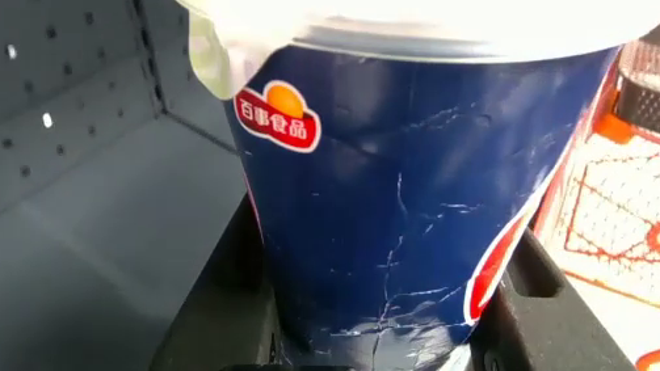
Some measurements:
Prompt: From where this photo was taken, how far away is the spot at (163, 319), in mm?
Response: Roughly 215 mm.

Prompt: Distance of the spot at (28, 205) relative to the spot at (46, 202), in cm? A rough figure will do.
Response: Roughly 1 cm.

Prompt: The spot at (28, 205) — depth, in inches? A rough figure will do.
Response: Roughly 10 in.

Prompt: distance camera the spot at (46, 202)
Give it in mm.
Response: Roughly 245 mm.

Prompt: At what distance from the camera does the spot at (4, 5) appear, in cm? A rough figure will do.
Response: Roughly 22 cm.

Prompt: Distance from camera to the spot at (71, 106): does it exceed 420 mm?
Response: Nope.

